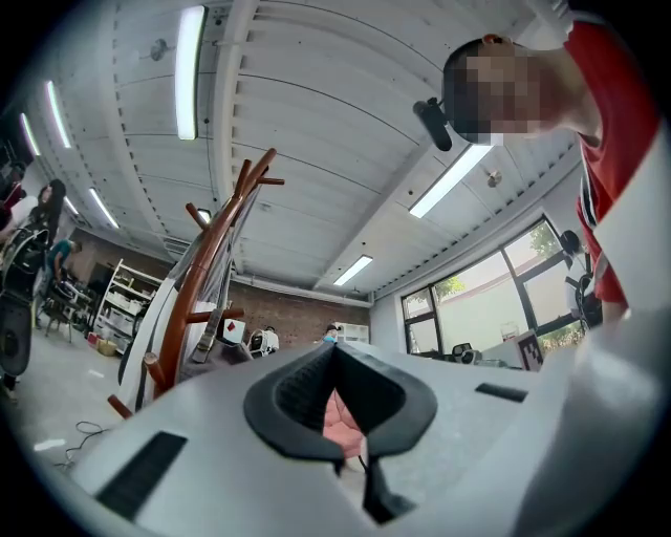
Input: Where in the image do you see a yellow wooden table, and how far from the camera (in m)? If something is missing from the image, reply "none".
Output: none
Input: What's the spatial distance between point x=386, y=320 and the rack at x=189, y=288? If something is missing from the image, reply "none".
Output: 4.18 m
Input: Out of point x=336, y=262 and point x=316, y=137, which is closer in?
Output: point x=316, y=137
